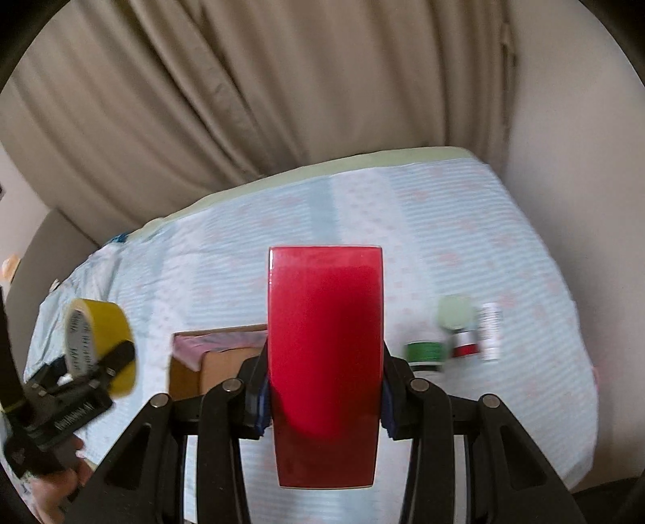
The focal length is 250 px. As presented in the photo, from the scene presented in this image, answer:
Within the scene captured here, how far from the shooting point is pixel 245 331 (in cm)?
40.1

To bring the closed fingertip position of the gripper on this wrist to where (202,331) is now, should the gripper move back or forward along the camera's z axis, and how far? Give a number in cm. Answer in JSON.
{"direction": "forward", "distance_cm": 28.6}

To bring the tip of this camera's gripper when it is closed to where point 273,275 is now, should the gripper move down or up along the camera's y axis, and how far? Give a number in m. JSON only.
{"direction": "up", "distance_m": 0.035}

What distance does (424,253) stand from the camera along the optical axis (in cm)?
48.4

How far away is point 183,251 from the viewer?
665 mm

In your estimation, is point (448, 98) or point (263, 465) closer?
point (263, 465)

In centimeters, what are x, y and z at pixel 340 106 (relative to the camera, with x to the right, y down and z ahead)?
(4.8, -47.4, 59.5)

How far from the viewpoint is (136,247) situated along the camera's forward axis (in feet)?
2.500

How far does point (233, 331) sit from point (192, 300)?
24.1 centimetres

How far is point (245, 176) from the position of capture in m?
0.799

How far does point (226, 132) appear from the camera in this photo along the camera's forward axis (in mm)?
645

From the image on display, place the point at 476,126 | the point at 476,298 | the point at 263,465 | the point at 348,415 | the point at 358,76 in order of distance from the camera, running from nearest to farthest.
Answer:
the point at 348,415
the point at 263,465
the point at 476,298
the point at 358,76
the point at 476,126

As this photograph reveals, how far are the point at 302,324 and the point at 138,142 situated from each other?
905 millimetres

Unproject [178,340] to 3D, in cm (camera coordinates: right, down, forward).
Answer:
(-28.8, 13.9, 41.6)

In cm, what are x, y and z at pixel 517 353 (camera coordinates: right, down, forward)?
(35.3, 15.0, 32.7)

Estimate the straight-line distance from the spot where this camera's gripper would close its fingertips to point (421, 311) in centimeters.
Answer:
35.0

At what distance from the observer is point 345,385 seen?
3.24 inches

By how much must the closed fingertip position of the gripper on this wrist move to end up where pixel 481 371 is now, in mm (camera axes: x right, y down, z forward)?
(273, 138, 208)

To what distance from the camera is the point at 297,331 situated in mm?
84

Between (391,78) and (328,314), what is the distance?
72.1 centimetres

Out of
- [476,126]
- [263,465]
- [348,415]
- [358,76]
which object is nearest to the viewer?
[348,415]

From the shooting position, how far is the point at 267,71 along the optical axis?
0.519 m

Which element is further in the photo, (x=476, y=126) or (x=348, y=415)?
(x=476, y=126)

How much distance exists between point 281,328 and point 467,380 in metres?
0.399

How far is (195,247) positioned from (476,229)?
2.478ft

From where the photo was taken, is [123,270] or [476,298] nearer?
[476,298]

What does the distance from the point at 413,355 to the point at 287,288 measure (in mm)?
330
